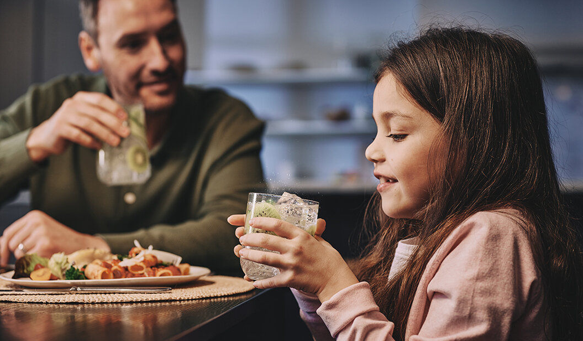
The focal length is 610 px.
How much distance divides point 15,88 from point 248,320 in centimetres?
447

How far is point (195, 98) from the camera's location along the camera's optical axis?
1879 millimetres

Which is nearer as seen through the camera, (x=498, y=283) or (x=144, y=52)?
(x=498, y=283)

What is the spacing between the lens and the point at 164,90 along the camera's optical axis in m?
1.67

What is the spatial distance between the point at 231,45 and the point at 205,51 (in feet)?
0.76

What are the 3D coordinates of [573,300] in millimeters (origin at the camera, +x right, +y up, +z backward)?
(376, -173, -824)

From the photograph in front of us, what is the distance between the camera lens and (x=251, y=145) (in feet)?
5.71

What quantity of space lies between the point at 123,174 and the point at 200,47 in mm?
3922

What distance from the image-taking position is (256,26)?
514 cm

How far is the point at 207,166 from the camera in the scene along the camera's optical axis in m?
1.71

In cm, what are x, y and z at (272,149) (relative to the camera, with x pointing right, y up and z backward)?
(-16, 17, -506)

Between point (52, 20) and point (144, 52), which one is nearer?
point (144, 52)

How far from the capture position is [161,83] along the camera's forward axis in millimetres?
1664

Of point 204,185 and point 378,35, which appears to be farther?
point 378,35

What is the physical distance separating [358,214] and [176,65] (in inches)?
70.1

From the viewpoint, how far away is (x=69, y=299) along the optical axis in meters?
0.86

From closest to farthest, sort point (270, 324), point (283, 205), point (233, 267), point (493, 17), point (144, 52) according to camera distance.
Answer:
1. point (283, 205)
2. point (270, 324)
3. point (233, 267)
4. point (144, 52)
5. point (493, 17)

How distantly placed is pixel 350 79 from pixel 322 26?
60cm

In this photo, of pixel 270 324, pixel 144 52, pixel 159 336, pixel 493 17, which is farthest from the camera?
pixel 493 17

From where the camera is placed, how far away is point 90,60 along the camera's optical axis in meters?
1.79

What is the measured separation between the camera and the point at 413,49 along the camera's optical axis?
3.11ft

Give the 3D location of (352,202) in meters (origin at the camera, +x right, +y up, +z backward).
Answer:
(0.35, -0.18, -3.48)

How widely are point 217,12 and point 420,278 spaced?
4657 millimetres
